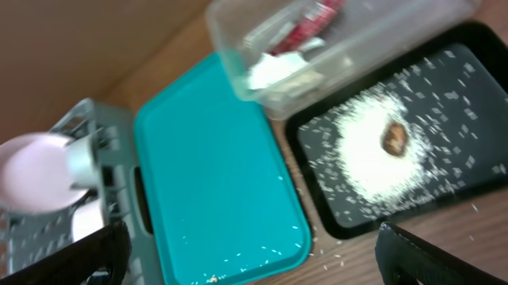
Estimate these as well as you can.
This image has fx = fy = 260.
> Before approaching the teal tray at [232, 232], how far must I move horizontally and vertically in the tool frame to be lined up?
1.4 in left, 10.0 in down
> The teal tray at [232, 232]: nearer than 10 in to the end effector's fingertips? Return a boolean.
false
